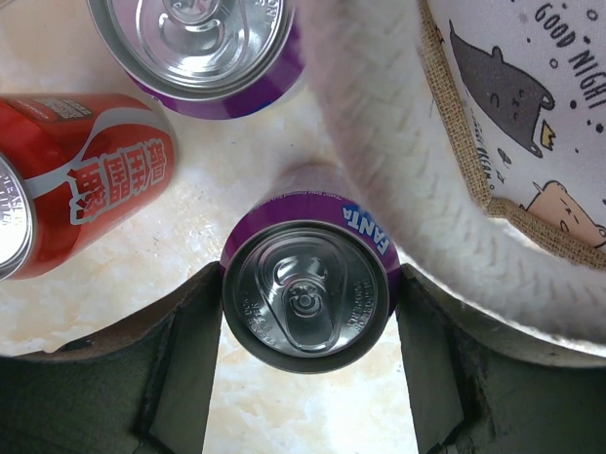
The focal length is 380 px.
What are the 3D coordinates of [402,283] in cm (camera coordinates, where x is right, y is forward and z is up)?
(3.4, 13.0, -1.9)

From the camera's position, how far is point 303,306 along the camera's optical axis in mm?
125

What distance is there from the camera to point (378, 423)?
0.28 meters

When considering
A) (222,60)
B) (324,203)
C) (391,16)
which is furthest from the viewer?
(391,16)

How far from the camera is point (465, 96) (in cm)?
18.7

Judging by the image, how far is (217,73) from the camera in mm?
104

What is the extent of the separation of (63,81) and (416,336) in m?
0.23

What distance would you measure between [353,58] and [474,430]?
184 mm

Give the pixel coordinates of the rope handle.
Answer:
[373,137]

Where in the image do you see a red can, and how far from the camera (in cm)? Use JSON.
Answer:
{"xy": [79, 180], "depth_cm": 13.1}

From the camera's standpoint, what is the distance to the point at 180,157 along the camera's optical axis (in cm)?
22.6

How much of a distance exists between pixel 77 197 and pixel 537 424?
0.14m

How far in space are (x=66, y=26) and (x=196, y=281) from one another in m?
0.18

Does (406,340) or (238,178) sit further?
(238,178)

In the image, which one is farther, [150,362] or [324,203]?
[324,203]

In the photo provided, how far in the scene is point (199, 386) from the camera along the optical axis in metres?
0.11

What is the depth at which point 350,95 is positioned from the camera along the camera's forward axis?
8.26 inches

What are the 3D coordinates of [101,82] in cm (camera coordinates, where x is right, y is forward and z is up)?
(-11.3, 21.3, 8.1)

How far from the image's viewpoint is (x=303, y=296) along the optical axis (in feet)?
0.41
